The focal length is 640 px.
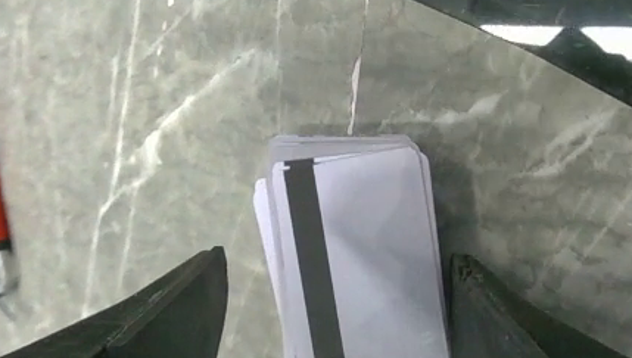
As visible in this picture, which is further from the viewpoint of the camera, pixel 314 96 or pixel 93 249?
pixel 93 249

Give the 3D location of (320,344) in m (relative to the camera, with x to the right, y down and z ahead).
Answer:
(0.001, 0.044, 0.170)

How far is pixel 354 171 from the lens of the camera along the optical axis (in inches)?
6.07

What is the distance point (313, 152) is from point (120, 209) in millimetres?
155

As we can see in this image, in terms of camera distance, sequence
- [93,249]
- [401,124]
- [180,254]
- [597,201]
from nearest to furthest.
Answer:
1. [597,201]
2. [401,124]
3. [180,254]
4. [93,249]

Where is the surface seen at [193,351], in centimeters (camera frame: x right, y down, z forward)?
(-2.3, 3.3, 12.3)

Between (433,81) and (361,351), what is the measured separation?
70 mm

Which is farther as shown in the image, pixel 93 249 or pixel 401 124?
pixel 93 249

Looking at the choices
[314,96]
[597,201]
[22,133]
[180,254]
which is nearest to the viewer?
[597,201]

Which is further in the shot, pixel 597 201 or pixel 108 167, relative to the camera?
pixel 108 167

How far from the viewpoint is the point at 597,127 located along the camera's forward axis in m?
0.122

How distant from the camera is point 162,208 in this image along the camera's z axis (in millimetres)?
264

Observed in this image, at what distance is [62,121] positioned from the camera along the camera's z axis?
336 mm

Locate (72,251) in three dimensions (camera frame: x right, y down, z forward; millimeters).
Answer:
(-128, 38, 348)

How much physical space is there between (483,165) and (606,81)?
0.038 m

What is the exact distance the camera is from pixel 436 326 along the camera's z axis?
148 mm

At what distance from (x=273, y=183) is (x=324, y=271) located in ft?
0.095

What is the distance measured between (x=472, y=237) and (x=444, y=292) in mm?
16

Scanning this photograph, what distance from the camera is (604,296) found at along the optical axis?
12.4 centimetres

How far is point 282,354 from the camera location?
213 mm

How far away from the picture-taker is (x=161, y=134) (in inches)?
10.16

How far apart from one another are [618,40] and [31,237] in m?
0.374

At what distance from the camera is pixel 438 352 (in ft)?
0.489
